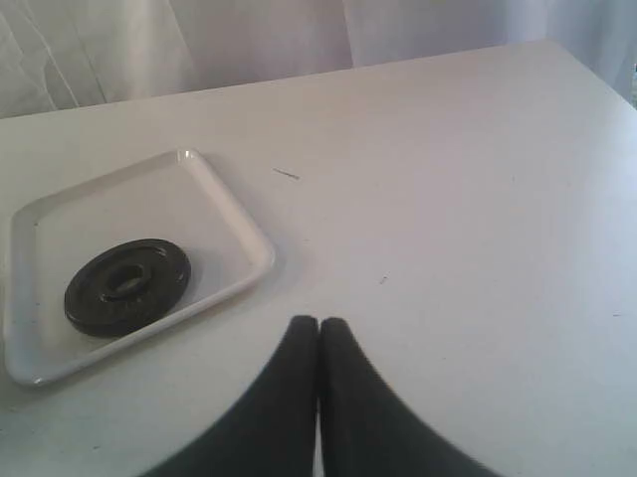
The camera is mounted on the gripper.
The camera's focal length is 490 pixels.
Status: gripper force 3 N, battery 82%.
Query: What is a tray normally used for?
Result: A tray is normally used for holding or carrying things.
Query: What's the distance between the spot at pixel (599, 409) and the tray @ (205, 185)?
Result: They're about 0.379m apart.
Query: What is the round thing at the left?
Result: A black disc with a raised ring in its middle.
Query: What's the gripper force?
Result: 3 N
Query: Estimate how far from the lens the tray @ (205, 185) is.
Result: Maybe 0.497m.
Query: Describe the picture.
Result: A shallow white tray holding a round black object sits on the left of a pale table, with a dark gripper shape at the bottom and a whitish sheet behind.
